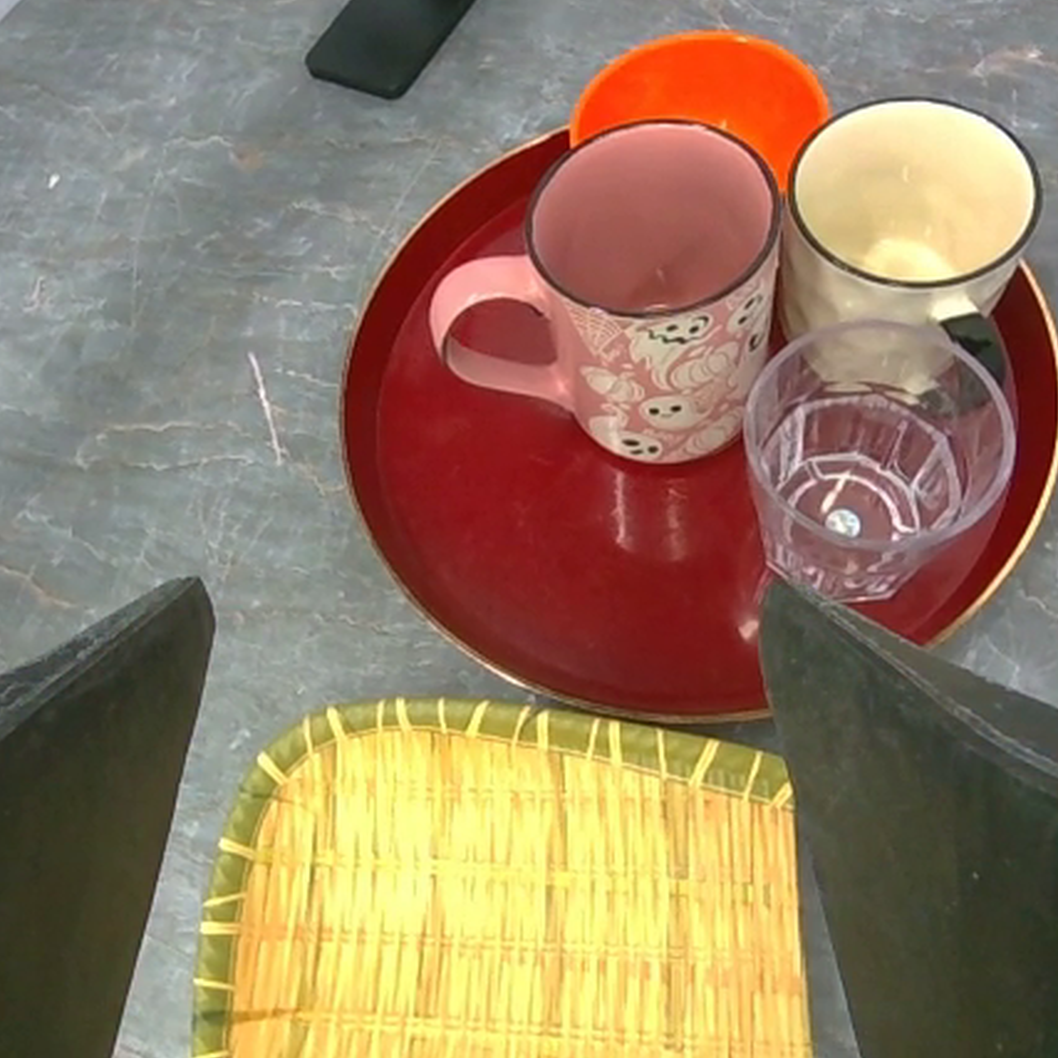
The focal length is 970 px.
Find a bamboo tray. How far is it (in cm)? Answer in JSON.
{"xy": [454, 875], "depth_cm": 35.9}
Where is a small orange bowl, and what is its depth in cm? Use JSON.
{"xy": [739, 83], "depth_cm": 44.5}
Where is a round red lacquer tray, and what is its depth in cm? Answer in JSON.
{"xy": [595, 576], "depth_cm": 40.5}
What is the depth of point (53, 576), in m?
0.46
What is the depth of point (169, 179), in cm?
56.1
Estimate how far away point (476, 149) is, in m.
0.53
